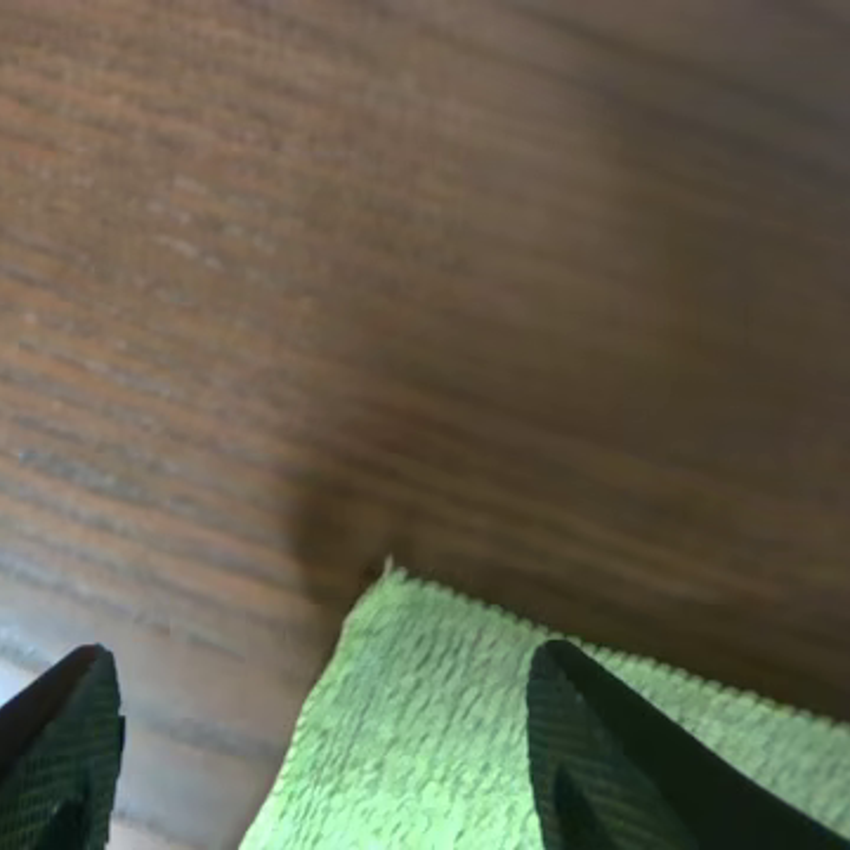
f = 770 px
Which direction and how far sideways to align the fingertips with the green cloth at [402, 775] in metres?
Answer:
Right: 0.016 m
Along the approach axis only, how far from the fingertips to the green cloth at [402, 775] in metres?
Answer:
About 0.031 m
